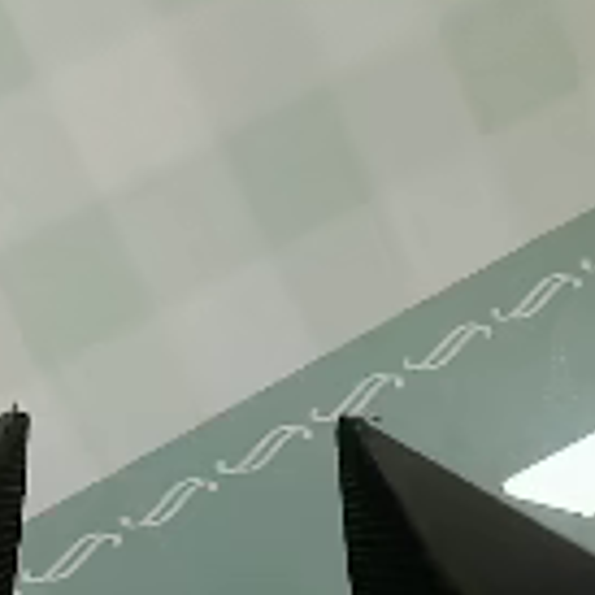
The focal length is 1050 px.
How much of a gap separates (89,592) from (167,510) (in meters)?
0.036

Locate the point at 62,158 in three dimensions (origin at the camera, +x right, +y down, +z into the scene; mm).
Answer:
(-68, -41, 299)

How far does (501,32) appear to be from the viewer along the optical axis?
1.102ft

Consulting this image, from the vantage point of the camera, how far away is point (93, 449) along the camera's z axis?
0.319 metres

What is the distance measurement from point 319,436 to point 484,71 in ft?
0.420

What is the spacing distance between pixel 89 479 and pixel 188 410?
1.49 inches

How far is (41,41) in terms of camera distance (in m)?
0.291

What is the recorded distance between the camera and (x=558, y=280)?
1.185 ft

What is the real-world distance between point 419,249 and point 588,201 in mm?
63

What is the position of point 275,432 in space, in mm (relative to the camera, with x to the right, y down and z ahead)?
(-7, 43, 338)

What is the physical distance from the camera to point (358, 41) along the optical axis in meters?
0.321

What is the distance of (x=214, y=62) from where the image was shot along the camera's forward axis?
1.010 feet

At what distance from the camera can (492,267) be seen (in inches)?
13.86

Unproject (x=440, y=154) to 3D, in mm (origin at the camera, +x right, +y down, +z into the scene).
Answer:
(45, -46, 337)

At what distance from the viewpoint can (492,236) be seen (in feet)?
1.148

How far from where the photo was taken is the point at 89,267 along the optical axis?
0.307 meters
